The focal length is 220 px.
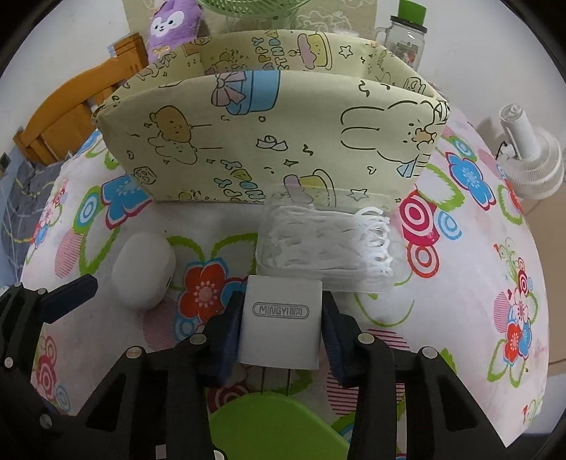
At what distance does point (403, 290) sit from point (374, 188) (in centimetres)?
6.9

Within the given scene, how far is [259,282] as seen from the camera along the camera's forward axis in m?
0.11

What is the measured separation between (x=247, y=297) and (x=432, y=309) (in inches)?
4.79

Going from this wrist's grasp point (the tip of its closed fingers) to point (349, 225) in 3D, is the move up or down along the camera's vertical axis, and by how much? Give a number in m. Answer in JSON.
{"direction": "up", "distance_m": 0.047}

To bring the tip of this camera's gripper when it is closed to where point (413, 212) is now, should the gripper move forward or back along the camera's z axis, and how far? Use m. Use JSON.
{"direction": "forward", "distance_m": 0.022}

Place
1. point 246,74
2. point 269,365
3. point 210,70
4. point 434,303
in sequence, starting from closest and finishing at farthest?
1. point 246,74
2. point 269,365
3. point 434,303
4. point 210,70

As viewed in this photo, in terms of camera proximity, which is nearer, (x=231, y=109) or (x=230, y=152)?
(x=231, y=109)

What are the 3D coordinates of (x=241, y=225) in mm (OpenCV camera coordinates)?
(-27, -12, 148)

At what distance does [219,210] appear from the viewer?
15.3 centimetres

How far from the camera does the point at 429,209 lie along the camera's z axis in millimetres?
152

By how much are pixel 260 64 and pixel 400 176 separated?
0.579ft

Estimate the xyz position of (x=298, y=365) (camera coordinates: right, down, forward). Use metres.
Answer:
(0.007, 0.056, 0.087)

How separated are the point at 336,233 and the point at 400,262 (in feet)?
0.17

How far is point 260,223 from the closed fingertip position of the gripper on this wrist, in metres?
0.06

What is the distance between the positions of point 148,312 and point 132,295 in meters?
0.02

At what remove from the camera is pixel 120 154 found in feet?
0.34

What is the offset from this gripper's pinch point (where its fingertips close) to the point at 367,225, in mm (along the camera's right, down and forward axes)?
(53, -47, 0)

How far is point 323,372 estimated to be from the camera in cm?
10.6

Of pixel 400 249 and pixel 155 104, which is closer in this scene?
pixel 155 104

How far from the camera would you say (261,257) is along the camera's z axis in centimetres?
12.6

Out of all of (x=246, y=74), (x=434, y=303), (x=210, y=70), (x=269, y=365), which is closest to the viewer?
(x=246, y=74)

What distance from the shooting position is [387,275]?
118mm

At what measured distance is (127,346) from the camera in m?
0.11

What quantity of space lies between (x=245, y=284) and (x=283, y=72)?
114 mm

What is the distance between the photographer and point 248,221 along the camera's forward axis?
0.15 m

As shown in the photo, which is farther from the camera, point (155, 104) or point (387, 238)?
point (387, 238)

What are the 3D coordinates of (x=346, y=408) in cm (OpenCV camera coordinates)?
(3.8, 9.6, 9.5)
